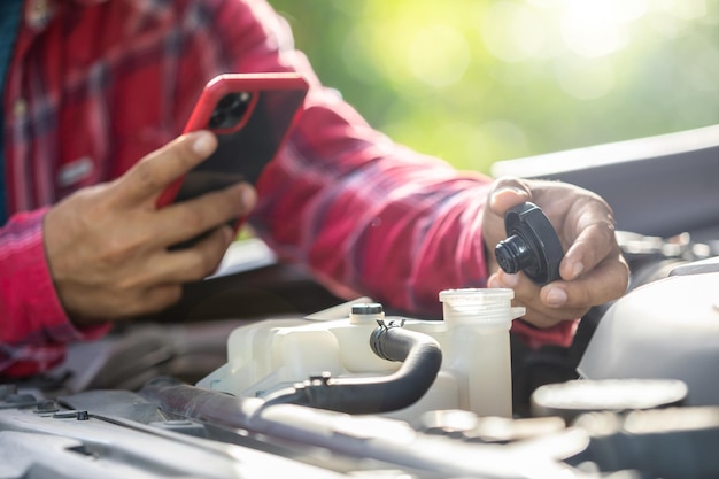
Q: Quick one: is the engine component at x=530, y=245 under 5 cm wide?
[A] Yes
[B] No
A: B
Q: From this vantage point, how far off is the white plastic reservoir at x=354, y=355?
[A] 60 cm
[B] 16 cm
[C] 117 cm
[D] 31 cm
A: C
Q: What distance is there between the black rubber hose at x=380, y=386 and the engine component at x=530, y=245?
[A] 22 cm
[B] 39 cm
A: A
